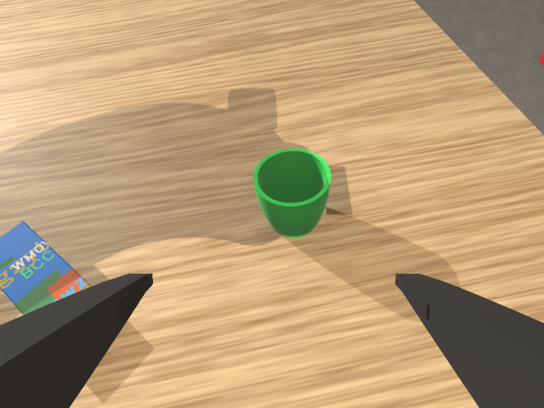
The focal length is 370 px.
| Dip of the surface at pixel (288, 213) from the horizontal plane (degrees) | 87 |
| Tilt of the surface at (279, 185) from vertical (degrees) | 11 |
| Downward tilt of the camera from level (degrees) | 52 |
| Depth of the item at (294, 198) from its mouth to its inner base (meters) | 0.05 |
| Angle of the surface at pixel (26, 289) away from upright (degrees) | 90 |
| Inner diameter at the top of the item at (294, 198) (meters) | 0.05 |
